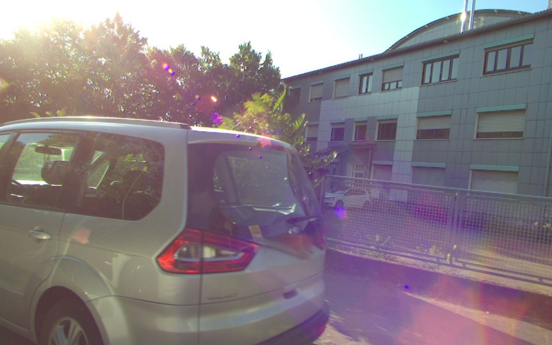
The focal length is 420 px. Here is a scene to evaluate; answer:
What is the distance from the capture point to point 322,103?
35476 mm

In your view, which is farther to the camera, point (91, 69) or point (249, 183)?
point (91, 69)

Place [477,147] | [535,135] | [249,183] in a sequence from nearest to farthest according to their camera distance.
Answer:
[249,183] → [535,135] → [477,147]

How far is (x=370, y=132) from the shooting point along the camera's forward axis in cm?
3005

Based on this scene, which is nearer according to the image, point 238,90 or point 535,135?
point 535,135

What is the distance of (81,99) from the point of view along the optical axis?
30.6m

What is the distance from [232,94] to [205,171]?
112 feet

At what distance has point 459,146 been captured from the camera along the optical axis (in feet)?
77.9

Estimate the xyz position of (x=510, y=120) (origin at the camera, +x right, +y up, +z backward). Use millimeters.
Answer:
(12255, 2622, -21663)

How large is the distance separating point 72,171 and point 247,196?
1.13 m

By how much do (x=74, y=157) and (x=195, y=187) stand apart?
0.99 metres

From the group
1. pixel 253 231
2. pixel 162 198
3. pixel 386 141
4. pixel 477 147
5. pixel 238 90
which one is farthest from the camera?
pixel 238 90

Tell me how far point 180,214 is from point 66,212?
2.86 feet

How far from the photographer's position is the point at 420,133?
27245mm

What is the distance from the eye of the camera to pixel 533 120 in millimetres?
20426

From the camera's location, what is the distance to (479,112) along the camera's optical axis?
75.3 ft

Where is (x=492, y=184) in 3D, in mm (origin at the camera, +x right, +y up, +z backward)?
(11583, -627, -22109)

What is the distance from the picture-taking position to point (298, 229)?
2648 mm

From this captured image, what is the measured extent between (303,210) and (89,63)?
32605 millimetres

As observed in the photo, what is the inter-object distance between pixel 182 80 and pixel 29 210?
117 feet

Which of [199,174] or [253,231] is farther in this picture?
[253,231]

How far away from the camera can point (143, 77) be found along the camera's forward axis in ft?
101

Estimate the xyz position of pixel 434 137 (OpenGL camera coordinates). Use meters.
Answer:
(9.78, 2.08, -25.63)
